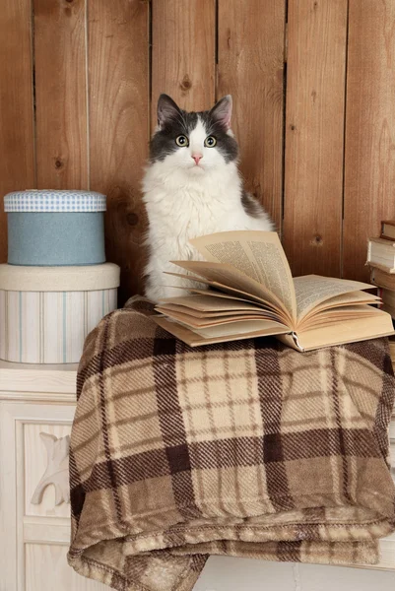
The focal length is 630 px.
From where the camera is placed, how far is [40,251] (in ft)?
4.09

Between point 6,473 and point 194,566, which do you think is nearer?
point 194,566

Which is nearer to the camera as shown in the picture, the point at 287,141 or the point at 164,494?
the point at 164,494

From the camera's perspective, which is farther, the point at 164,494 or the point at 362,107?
the point at 362,107

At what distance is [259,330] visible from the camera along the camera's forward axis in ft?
3.08

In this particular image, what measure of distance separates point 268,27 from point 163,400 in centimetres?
91

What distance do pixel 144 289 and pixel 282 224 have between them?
0.35 meters

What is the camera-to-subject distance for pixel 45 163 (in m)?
1.49

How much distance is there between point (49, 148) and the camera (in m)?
1.48

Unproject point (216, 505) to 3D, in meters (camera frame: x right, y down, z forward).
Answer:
(0.03, 0.30, 0.91)

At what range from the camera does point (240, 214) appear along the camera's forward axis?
125 cm

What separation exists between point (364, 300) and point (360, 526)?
1.13ft

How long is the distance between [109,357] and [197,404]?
0.55 feet

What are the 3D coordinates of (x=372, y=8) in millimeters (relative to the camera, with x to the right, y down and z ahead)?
(382, -625, 1369)

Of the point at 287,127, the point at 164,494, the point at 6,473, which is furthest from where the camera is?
the point at 287,127

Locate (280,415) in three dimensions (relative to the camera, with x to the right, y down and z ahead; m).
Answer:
(0.12, 0.18, 0.93)

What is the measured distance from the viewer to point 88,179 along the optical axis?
1488mm

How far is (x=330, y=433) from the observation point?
91cm

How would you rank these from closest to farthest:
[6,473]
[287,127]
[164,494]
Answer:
[164,494] → [6,473] → [287,127]

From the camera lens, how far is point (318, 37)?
1.39m

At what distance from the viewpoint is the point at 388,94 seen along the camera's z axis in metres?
1.38

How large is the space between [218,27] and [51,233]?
2.00ft

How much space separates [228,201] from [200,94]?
34 centimetres
